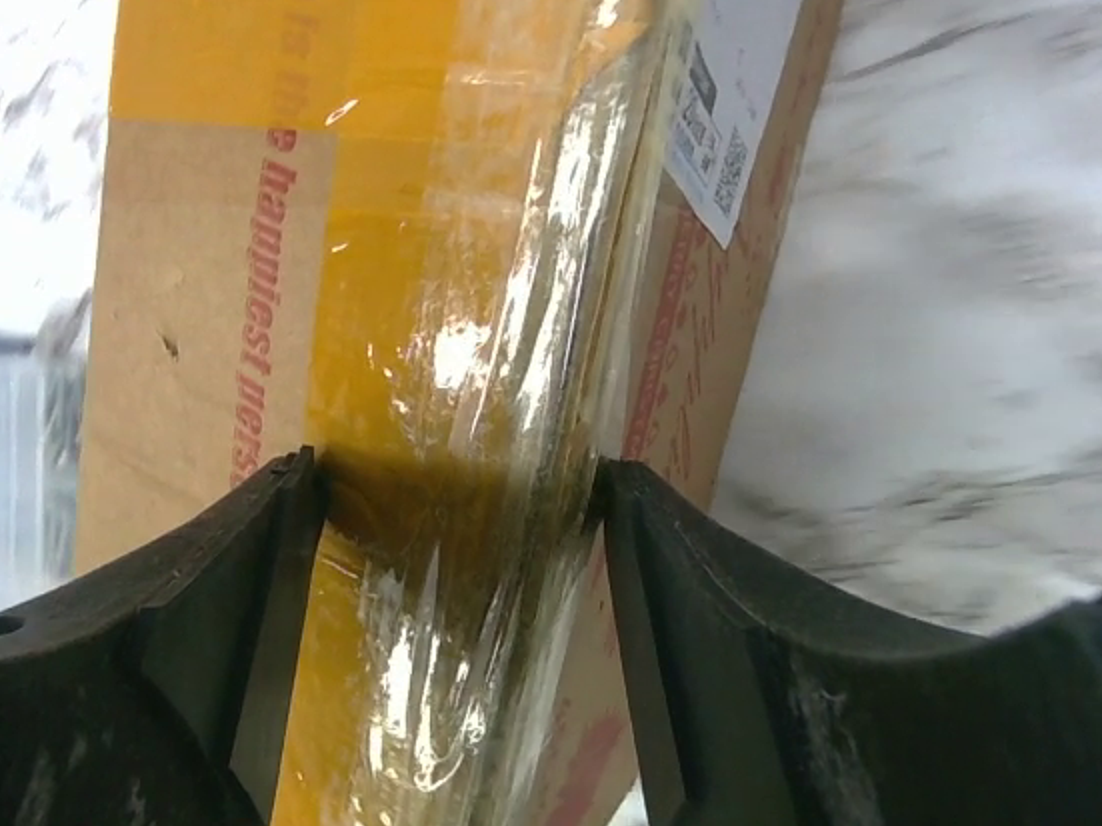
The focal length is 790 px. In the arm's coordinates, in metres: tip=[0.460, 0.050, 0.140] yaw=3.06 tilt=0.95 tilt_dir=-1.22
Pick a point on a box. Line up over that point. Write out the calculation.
Box: at (201, 381)
Going straight down, the gripper lands at: (467, 478)
Gap right in the image ≈ -0.058 m
Gap up in the image ≈ 0.018 m
Image right, in the arm's axes = (cos(yaw), sin(yaw)) = (cos(3.06), sin(3.06)) = (-0.997, 0.082)
Image up, in the arm's axes = (-sin(yaw), cos(yaw)) = (-0.082, -0.997)
Move = gap right × image right + gap up × image up = -0.058 × (-0.997, 0.082) + 0.018 × (-0.082, -0.997) = (0.056, -0.023) m
Goal = tip + move = (0.460, 0.050) + (0.056, -0.023) = (0.516, 0.027) m
Length of the move = √(0.056² + (-0.023)²) = 0.061 m
Lined up already (within 0.02 m)? 0.061 ≥ 0.02, so no
